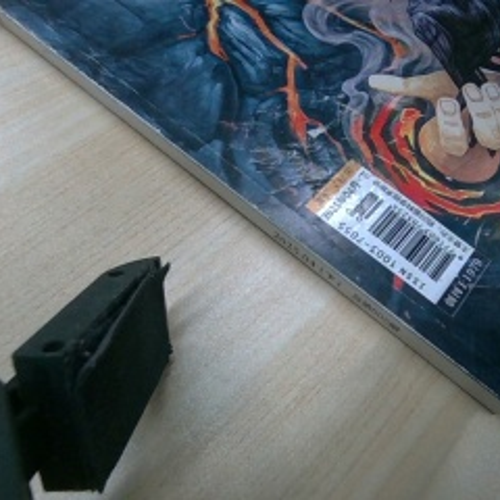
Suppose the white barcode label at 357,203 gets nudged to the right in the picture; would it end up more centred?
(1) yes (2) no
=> (2)
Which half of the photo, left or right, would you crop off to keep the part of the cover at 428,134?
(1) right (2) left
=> (2)
